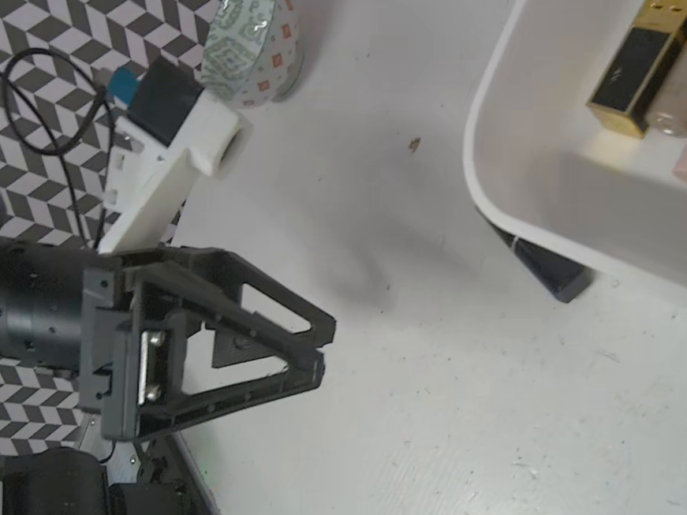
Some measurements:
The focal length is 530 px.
Between the surface at (676,39) and the surface at (154,499), the lens is nearest to the surface at (676,39).
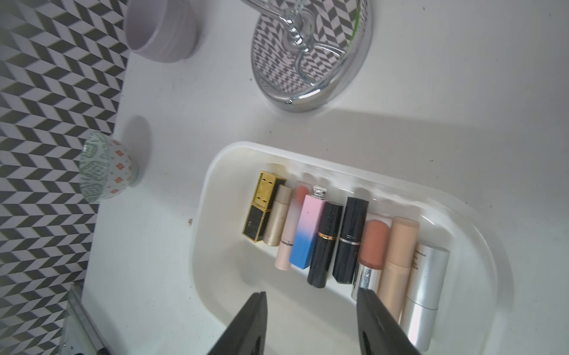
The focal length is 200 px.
Between the surface at (516,114) and the surface at (265,232), the lens is nearest to the surface at (516,114).
